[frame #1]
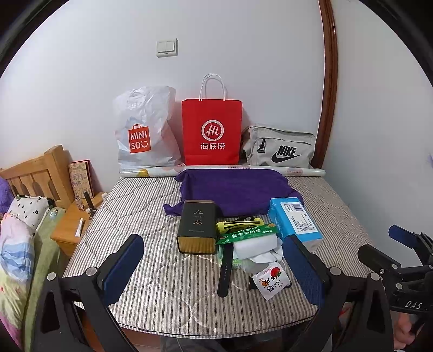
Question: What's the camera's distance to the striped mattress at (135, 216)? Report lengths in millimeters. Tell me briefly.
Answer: Around 435 mm.

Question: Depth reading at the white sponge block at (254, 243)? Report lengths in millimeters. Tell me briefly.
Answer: It's about 293 mm away.

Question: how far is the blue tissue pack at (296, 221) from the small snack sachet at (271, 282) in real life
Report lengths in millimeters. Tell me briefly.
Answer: Around 153 mm, point to point.

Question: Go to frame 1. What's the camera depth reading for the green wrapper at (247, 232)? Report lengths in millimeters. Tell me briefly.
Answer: Its depth is about 317 mm.

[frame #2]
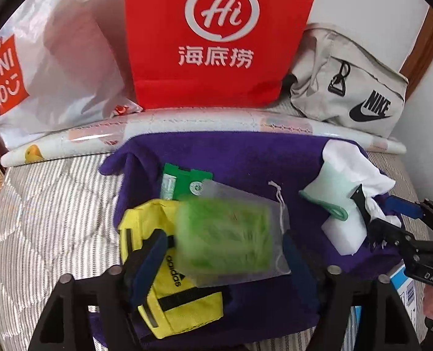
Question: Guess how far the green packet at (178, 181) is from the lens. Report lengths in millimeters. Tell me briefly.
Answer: Estimated at 199 mm.

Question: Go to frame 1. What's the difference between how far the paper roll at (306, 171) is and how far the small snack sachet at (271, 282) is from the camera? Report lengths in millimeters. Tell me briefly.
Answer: 376 mm, approximately.

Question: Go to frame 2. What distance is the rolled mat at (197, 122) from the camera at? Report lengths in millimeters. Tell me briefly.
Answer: It's about 212 mm away.

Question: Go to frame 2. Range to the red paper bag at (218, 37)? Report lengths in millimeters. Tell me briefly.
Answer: Its depth is about 185 mm.

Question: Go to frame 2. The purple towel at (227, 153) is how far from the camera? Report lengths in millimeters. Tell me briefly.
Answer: It's about 217 mm away.

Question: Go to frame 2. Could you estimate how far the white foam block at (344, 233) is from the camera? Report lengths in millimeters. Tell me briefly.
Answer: It's 165 mm away.

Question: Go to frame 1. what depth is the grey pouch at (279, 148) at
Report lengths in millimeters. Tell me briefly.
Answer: Estimated at 637 mm.

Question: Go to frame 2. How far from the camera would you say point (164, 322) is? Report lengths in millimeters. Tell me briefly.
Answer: The depth is 100 mm.

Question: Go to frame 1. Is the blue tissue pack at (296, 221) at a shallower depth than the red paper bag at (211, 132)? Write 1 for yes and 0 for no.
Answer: 1

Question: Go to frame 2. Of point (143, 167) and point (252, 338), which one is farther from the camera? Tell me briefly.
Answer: Looks like point (143, 167).

